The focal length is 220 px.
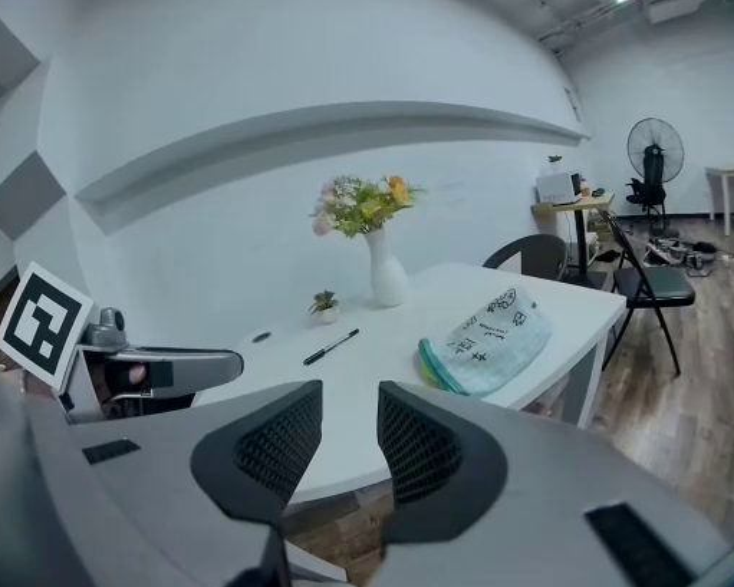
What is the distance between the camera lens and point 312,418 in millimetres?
97

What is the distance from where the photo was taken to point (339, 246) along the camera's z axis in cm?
88.2

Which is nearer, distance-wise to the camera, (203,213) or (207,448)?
(207,448)

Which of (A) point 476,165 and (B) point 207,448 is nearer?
(B) point 207,448

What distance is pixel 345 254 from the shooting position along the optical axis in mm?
898

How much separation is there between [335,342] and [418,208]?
829 millimetres

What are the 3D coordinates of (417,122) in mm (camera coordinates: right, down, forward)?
(282, -902, 943)

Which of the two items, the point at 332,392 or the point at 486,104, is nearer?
the point at 332,392

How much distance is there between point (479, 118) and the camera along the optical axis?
43.49 inches

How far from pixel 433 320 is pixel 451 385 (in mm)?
206

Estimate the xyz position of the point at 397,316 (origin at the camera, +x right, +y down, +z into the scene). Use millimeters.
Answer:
(70, 54, 501)

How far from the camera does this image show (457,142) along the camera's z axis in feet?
3.514

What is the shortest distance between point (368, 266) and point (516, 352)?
770mm

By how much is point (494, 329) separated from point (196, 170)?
3.309ft

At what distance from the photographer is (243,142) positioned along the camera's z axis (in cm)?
64.8

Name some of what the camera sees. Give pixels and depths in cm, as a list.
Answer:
- pouch (487, 329): 26.5 cm

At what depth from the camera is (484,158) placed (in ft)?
3.876

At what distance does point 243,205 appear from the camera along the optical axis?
2.299 feet
